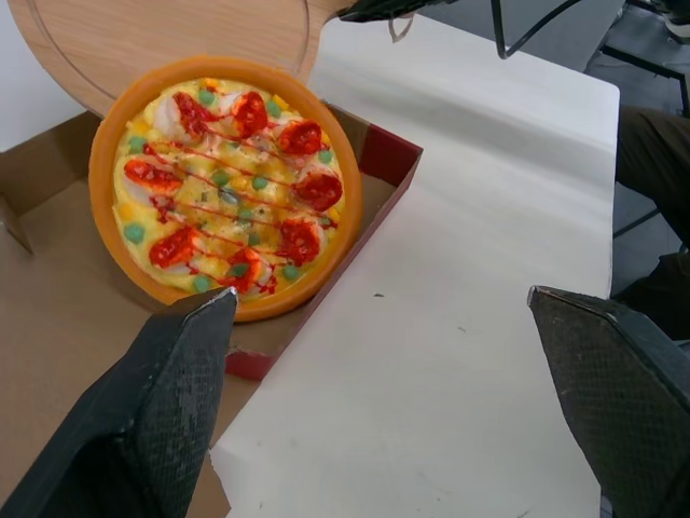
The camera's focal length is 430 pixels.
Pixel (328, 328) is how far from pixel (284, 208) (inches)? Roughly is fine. 3 in
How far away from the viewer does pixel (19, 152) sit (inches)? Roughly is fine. 11 in
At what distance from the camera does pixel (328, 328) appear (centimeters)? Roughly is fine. 27 cm
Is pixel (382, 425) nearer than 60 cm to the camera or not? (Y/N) Y
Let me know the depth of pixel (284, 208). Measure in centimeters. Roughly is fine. 27 cm
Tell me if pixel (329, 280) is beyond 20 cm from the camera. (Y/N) Y
